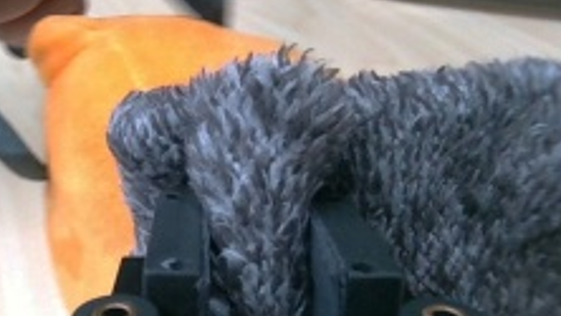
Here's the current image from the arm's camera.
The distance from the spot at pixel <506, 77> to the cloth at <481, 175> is 0.7 inches.
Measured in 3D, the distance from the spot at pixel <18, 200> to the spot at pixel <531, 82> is 10.5 inches.
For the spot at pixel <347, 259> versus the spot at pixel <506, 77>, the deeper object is the spot at pixel <506, 77>.
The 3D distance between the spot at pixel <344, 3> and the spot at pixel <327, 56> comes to 2.1 inches.
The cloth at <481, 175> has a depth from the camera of 4.0 inches.
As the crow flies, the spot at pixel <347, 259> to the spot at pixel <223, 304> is 0.8 inches.
